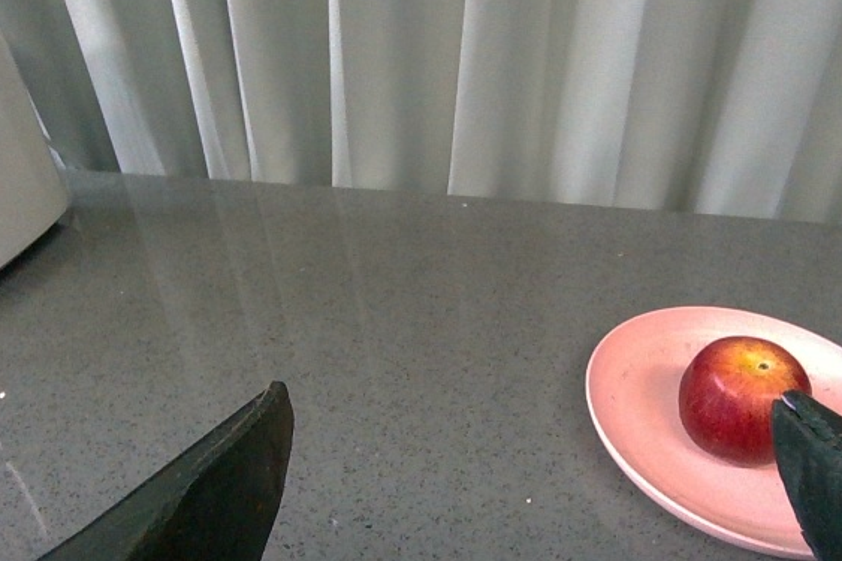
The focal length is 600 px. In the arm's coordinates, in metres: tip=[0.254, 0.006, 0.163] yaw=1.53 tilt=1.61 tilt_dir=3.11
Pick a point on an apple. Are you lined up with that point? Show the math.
Apple: at (733, 379)
Spot straight below the gripper: below the picture
Gap right in the picture ≈ 0.155 m
Gap up in the picture ≈ 0.214 m
Picture right, in the arm's axes = (cos(yaw), sin(yaw)) = (cos(1.53), sin(1.53)) = (0.041, 0.999)
Picture up, in the arm's axes = (-sin(yaw), cos(yaw)) = (-0.999, 0.041)
Move = gap right * picture right + gap up * picture up = 0.155 * (0.041, 0.999) + 0.214 * (-0.999, 0.041) = (-0.207, 0.164) m
Target = tip + move = (0.254, 0.006) + (-0.207, 0.164) = (0.047, 0.170) m
Length of the move = sqrt((-0.207)^2 + 0.164^2) = 0.264 m
Lined up (within 0.02 m)? 0.264 >= 0.02, so no
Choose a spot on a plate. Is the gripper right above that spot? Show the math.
Plate: at (670, 479)
Spot straight below the gripper: below the picture
Gap right in the picture ≈ 0.123 m
Gap up in the picture ≈ 0.195 m
Picture right, in the arm's axes = (cos(yaw), sin(yaw)) = (cos(1.53), sin(1.53)) = (0.041, 0.999)
Picture up, in the arm's axes = (-sin(yaw), cos(yaw)) = (-0.999, 0.041)
Move = gap right * picture right + gap up * picture up = 0.123 * (0.041, 0.999) + 0.195 * (-0.999, 0.041) = (-0.190, 0.131) m
Target = tip + move = (0.254, 0.006) + (-0.190, 0.131) = (0.064, 0.137) m
Length of the move = sqrt((-0.190)^2 + 0.131^2) = 0.231 m
Lined up (within 0.02 m)? 0.231 >= 0.02, so no
